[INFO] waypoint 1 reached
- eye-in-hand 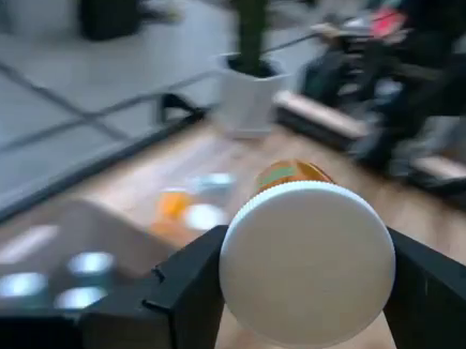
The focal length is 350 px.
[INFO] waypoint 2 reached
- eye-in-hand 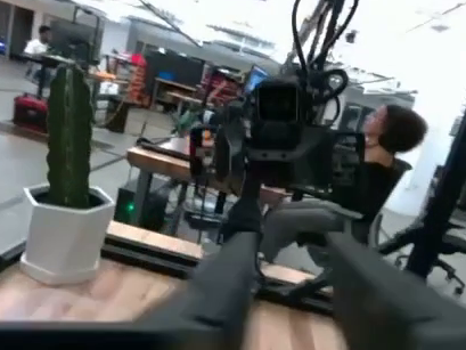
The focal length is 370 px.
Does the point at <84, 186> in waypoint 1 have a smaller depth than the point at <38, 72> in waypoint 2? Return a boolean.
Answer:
True
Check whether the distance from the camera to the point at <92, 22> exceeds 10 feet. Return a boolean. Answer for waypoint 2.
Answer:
True
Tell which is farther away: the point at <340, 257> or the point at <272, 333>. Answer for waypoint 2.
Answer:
The point at <272, 333>.
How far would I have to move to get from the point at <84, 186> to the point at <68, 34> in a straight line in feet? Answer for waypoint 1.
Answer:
Approximately 11.1 feet.
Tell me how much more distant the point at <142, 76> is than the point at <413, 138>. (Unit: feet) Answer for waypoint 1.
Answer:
Approximately 7.7 feet.
